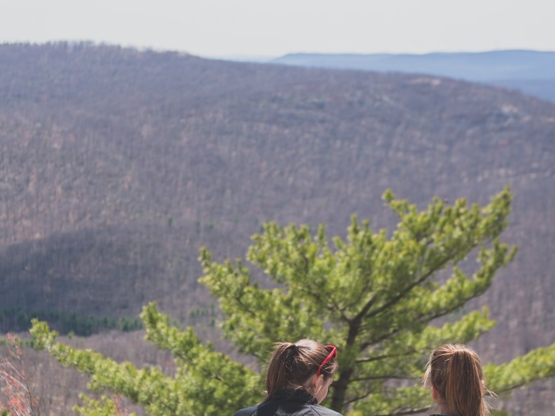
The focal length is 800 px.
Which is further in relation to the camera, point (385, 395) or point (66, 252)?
point (66, 252)

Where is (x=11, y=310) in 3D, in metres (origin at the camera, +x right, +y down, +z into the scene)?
(-19.69, 7.56, 56.94)

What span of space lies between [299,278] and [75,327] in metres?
50.5

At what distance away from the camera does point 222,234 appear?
257 ft

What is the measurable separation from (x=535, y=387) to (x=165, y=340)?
4074 cm

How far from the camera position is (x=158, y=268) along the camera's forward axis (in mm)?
69778

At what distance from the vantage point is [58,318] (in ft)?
197

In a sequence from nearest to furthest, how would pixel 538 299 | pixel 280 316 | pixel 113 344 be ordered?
pixel 280 316 → pixel 113 344 → pixel 538 299

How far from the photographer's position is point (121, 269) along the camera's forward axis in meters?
70.4

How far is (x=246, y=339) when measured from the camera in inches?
393

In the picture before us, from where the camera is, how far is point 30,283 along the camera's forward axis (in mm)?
65764

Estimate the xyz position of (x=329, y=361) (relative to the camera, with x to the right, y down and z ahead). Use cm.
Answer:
(23, 67, 348)

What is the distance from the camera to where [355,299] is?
1017 centimetres

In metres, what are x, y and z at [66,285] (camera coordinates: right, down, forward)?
(-18.13, 6.62, 66.79)

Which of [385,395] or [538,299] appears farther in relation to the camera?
[538,299]

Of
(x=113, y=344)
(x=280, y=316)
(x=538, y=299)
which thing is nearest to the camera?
(x=280, y=316)

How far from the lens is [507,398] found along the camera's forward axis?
11.8 meters

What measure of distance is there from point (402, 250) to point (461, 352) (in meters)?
6.83

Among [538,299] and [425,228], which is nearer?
[425,228]

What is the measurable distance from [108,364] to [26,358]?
988 inches

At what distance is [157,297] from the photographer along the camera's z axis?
6581 centimetres

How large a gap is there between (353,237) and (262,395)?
232 cm

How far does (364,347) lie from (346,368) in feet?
1.90
